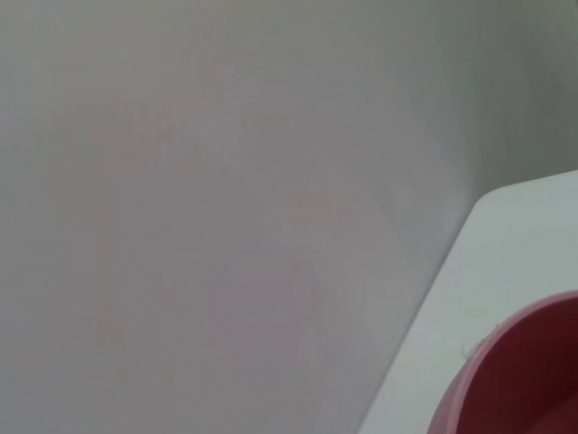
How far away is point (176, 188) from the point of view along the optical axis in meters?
0.372

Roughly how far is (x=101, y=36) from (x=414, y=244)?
0.349 metres

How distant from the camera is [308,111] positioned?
477mm

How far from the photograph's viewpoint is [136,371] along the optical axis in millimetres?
332

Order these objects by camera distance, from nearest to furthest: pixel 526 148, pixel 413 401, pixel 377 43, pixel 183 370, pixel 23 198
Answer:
pixel 23 198
pixel 183 370
pixel 413 401
pixel 377 43
pixel 526 148

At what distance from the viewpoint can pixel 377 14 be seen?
573 millimetres

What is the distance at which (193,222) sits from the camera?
37.7cm

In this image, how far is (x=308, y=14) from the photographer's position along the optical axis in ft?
1.634

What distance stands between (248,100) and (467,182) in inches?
13.05

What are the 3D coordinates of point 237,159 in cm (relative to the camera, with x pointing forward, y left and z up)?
(41.3, 3.4, 4.5)

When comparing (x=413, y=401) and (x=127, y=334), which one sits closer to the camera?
(x=127, y=334)

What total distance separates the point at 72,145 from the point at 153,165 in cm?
5.4

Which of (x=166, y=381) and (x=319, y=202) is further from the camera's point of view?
(x=319, y=202)

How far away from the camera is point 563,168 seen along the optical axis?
85.8cm

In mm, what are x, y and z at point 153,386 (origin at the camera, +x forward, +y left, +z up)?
(339, 79, -102)

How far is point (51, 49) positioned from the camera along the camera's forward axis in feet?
1.077

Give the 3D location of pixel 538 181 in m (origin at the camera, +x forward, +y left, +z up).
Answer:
(0.610, -0.281, 0.042)

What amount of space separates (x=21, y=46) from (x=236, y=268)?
0.194 metres

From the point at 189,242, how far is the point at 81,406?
0.119 meters

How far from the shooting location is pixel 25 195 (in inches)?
12.01

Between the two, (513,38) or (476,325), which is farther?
(513,38)

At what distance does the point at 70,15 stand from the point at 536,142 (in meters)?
0.677

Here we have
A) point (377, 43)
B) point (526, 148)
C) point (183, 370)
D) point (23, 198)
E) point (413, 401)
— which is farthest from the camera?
point (526, 148)
